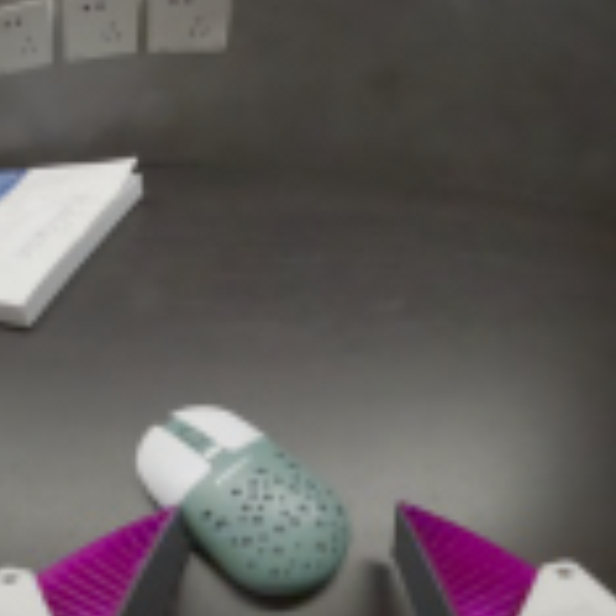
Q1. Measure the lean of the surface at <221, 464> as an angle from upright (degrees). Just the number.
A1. 79

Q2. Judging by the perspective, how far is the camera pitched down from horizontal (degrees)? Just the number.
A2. 37

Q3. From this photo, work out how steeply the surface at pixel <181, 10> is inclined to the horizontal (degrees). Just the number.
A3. 89

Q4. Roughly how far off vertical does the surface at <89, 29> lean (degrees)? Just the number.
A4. 0

